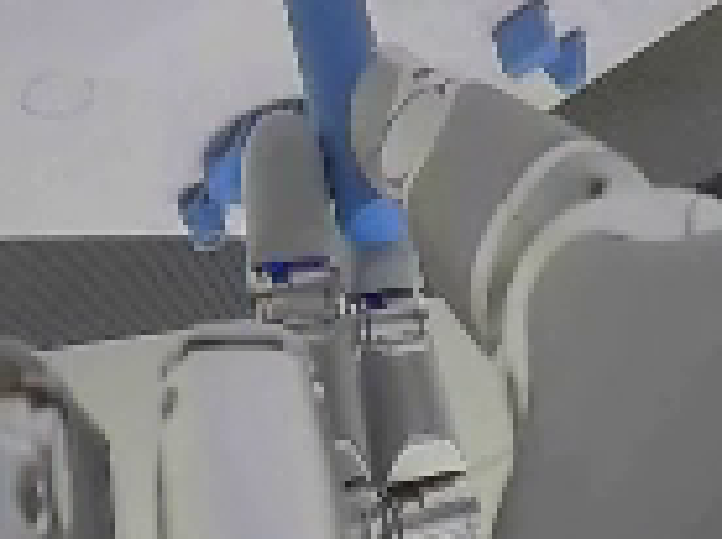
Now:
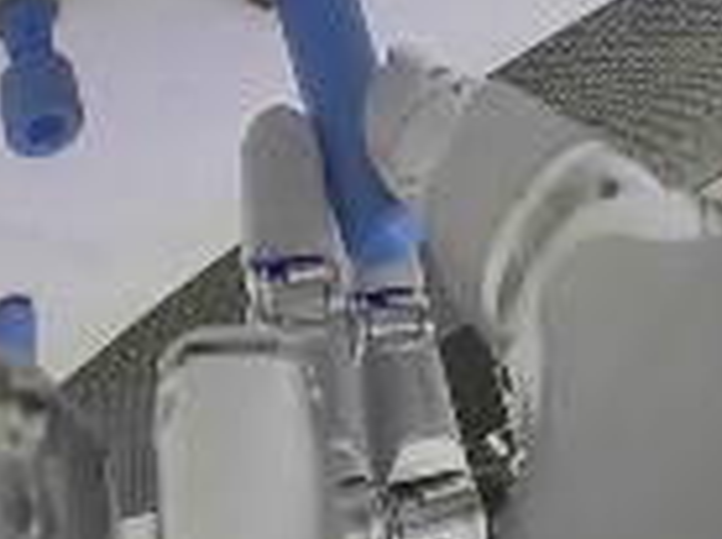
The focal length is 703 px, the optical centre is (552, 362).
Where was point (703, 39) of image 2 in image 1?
out of view
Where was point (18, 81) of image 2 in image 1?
out of view
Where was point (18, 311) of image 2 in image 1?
[570, 32]
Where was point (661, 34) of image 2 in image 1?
out of view
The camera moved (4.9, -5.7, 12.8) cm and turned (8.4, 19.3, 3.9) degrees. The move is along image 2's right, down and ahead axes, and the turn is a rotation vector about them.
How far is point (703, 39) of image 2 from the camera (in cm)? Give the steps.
In image 1: out of view, so can't triangulate
Estimated depth ~ 30.1 cm
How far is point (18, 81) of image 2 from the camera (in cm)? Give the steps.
In image 1: out of view, so can't triangulate
Estimated depth ~ 8.7 cm
